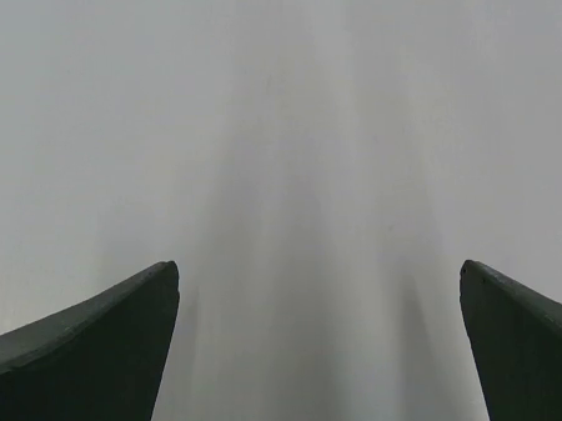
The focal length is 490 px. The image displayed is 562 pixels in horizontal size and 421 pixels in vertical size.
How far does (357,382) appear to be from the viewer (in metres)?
0.190

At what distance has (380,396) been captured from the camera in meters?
0.186

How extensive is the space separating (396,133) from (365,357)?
0.113 metres

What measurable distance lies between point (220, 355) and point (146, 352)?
8.1 cm

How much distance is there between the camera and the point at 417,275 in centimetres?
20.7

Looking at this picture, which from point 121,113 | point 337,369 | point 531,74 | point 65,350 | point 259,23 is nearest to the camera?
point 65,350

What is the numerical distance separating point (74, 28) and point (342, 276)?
0.770 ft

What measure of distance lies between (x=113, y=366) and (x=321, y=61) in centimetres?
21.2

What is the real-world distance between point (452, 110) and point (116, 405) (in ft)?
0.681

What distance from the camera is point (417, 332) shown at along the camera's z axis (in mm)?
196

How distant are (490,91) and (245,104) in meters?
0.130

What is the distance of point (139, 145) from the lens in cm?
26.2

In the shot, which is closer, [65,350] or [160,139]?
[65,350]

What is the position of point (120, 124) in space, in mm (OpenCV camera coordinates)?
(-86, -46, 271)

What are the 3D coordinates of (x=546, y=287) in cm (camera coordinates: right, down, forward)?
(11.2, 3.3, 19.6)

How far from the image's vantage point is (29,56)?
30.7cm

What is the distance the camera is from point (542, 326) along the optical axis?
0.090 metres

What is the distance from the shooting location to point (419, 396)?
7.25 inches

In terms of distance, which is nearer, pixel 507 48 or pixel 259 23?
pixel 507 48

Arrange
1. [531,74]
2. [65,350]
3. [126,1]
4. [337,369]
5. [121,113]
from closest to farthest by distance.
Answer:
[65,350]
[337,369]
[531,74]
[121,113]
[126,1]

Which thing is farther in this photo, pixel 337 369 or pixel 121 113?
pixel 121 113

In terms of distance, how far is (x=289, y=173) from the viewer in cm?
24.1

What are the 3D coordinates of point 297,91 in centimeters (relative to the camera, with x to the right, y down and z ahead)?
(1.0, -6.4, 26.6)
